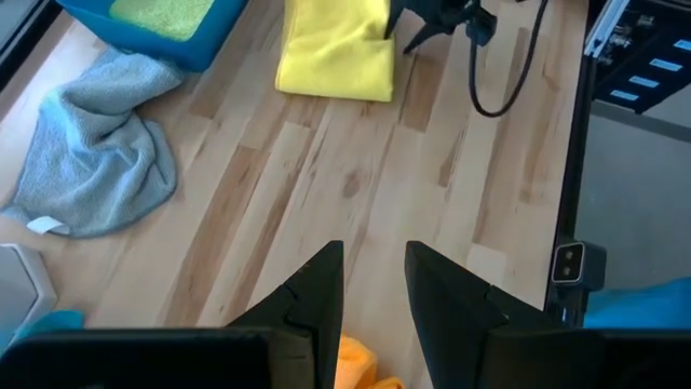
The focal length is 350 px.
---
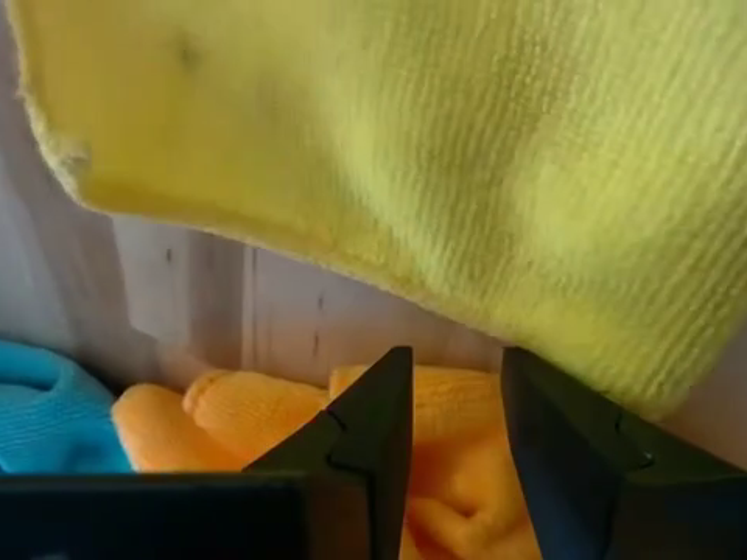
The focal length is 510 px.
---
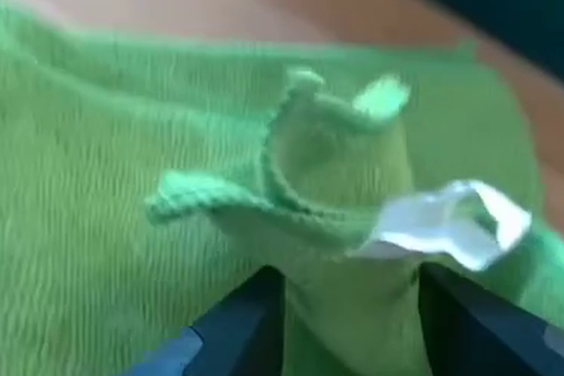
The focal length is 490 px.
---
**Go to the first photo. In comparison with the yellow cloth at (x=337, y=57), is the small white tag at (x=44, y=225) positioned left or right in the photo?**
left

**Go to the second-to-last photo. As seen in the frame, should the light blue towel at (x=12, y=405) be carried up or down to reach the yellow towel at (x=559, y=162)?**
up

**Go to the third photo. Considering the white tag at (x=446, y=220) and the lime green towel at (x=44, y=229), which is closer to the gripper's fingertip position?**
white tag

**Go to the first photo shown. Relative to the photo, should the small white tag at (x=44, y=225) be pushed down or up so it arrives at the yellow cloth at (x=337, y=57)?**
up

